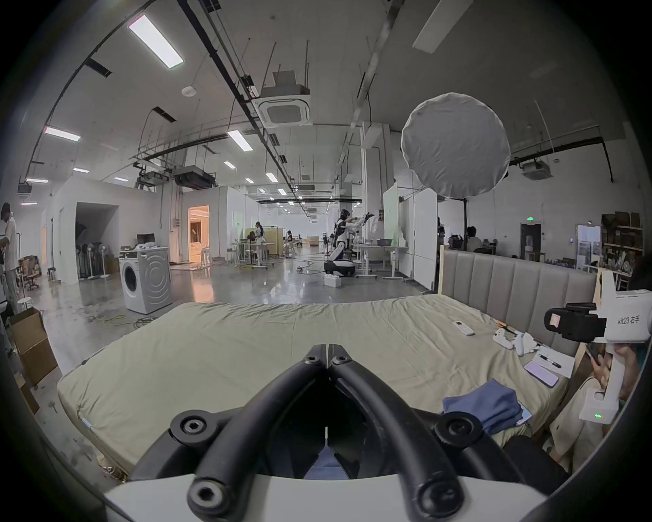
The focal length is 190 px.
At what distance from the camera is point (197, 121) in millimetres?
4461

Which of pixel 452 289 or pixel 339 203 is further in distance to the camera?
pixel 339 203

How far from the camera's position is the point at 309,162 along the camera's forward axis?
26.946ft

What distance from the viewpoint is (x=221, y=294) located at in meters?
3.080

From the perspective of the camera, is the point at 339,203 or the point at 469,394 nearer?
the point at 469,394

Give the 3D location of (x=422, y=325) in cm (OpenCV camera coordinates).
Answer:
(48.4, 32.2, 86.8)

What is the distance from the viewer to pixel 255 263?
6.083 meters

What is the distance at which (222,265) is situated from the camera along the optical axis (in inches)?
236.87

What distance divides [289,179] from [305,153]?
1395 mm

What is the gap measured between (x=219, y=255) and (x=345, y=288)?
5.477 m

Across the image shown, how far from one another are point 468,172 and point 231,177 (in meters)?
8.593

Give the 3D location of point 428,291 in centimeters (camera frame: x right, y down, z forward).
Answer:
(171.7, 49.3, 296.3)

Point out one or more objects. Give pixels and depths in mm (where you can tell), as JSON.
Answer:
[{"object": "wrinkled pale green sheet", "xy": [224, 353], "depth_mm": 639}, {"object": "washing machine", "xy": [146, 279]}, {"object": "shirt", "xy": [483, 405]}]

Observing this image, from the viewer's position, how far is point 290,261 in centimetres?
682.2

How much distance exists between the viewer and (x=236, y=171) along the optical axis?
7.333 meters

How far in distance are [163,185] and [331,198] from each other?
718.8 cm

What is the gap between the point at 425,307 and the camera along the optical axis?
1105 mm

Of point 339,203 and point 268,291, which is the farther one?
point 339,203
